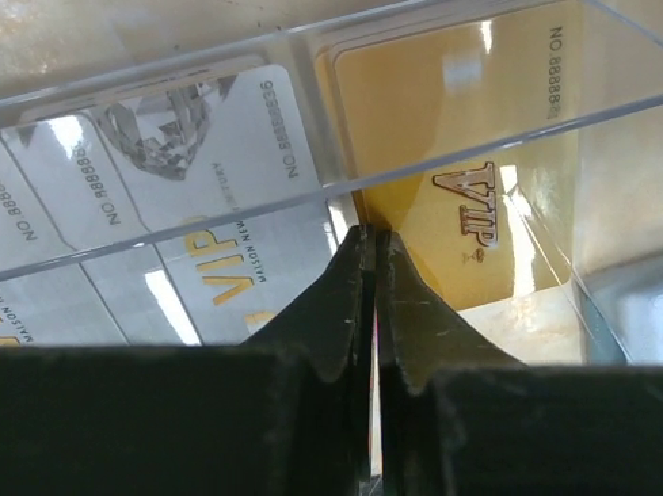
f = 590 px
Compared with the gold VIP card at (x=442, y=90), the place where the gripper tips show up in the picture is lower.
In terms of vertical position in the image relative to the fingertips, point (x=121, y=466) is further down.
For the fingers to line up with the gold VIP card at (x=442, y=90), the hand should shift 1.5 centimetres right.
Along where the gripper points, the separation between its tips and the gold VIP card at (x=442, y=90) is 1.4 centimetres.
